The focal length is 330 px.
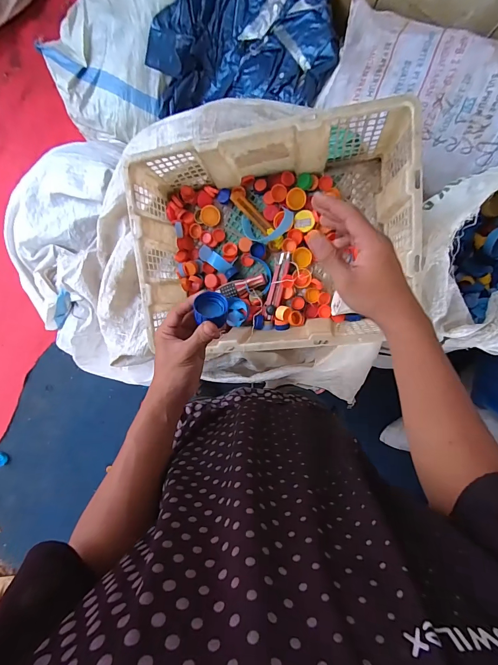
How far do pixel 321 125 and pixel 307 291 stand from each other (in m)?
0.290

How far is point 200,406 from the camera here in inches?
22.88

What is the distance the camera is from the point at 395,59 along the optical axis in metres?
0.842

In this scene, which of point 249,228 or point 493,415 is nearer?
point 249,228

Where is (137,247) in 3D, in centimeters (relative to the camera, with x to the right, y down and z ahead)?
(-20.4, -14.9, 61.9)

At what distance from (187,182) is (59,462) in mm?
1447

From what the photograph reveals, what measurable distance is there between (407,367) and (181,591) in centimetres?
30.9

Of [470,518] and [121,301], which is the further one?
[121,301]

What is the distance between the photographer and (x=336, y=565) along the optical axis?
23.3 cm

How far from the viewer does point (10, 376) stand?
1393 mm

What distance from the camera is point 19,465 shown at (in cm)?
144.8

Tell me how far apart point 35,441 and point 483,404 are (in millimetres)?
1794

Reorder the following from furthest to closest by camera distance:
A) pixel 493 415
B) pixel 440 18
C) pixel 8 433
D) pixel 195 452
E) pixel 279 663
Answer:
pixel 8 433
pixel 493 415
pixel 440 18
pixel 195 452
pixel 279 663

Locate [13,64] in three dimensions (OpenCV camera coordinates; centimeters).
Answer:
(-94.0, -104.8, 140.8)

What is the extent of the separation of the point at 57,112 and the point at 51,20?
0.283m

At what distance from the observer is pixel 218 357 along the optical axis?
75.9 cm

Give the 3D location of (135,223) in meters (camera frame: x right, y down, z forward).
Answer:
(-0.208, -0.192, 0.622)

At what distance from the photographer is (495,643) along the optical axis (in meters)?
0.181

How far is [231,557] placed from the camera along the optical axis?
240 millimetres

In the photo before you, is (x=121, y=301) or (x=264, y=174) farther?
(x=121, y=301)

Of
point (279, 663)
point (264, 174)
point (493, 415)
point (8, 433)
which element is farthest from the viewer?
point (8, 433)

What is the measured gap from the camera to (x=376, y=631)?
18.5 cm

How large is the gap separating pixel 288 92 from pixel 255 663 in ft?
4.074
